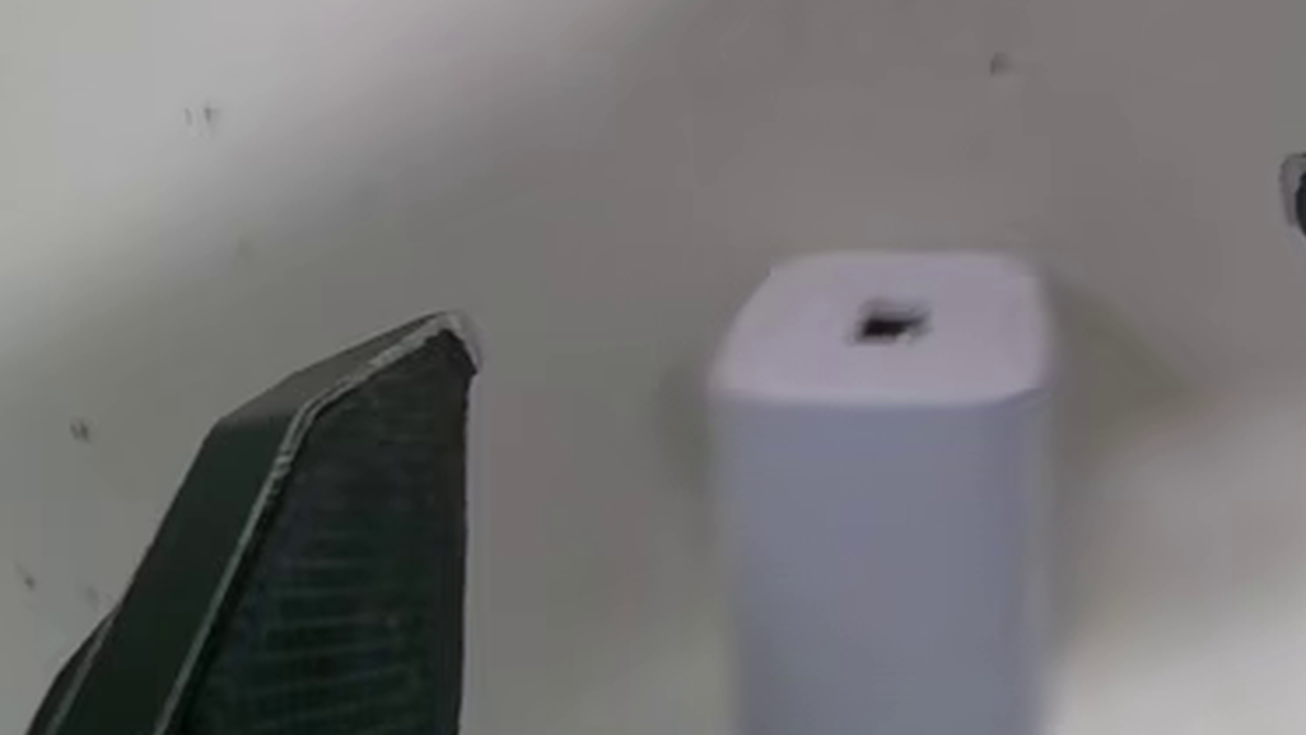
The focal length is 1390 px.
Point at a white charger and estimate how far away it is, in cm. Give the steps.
Pixel: (884, 572)
Edge pixels: (730, 605), (1048, 605)
Span in the image = 1048 − 730 = 318 px
Actual span ≈ 2.2 cm
Distance = focal length × actual span / span in the image = 1390 × 2.2 / 318 = 9.6 cm
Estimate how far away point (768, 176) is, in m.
0.118
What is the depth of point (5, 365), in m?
0.137
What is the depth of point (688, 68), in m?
0.117
